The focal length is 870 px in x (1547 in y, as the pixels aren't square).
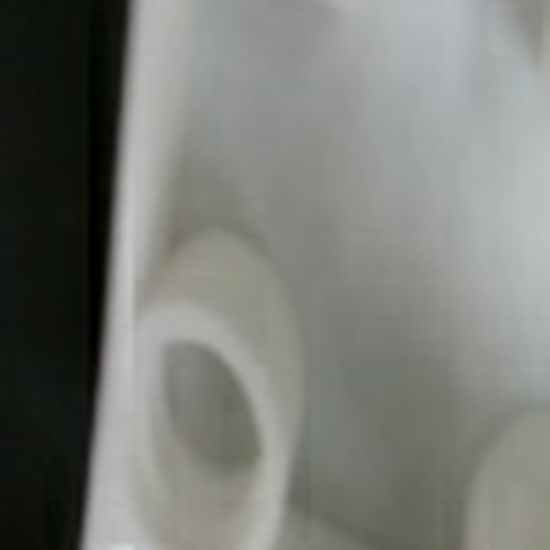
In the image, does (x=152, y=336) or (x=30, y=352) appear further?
(x=30, y=352)

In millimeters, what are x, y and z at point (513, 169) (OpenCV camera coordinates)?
(46, -12, 166)

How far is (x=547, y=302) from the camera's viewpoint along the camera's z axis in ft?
0.56

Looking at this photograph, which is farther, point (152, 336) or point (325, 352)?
point (325, 352)

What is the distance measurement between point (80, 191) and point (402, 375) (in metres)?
0.07

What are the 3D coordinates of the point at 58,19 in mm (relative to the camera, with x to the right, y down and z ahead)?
(-40, -27, 177)

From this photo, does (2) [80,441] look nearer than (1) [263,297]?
No

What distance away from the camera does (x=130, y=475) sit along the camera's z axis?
0.536ft

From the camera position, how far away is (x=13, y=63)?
0.18 m

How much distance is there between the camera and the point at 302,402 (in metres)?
0.18

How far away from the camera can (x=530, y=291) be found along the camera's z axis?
0.557 feet

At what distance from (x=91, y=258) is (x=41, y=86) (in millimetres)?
21

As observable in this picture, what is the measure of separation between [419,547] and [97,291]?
0.239ft

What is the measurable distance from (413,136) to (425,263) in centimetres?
1.5

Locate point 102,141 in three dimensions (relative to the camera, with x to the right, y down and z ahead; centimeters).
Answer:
(-3.3, -1.4, 18.0)

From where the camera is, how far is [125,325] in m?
0.16

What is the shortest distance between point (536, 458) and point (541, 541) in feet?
0.08

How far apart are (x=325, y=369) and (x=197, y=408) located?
1.02 inches

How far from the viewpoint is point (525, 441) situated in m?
0.17

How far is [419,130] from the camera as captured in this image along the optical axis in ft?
0.55

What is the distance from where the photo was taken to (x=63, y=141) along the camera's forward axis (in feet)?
0.60
